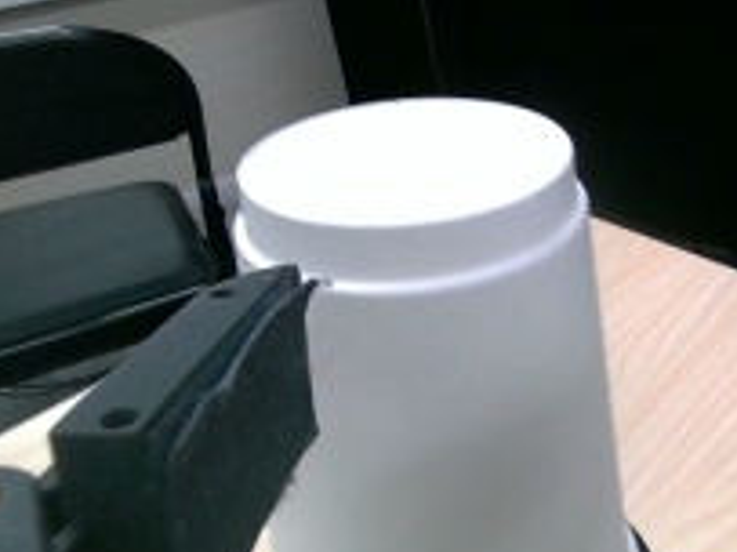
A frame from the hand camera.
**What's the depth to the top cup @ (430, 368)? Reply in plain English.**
Estimated at 0.129 meters.

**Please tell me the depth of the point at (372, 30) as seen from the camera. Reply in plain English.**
That's 1.495 meters.

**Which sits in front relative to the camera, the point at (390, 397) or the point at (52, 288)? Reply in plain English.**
I'd say the point at (390, 397).

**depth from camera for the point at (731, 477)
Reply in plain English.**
Looks like 0.376 meters.

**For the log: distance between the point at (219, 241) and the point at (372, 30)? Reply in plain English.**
Roughly 0.567 meters in a straight line.

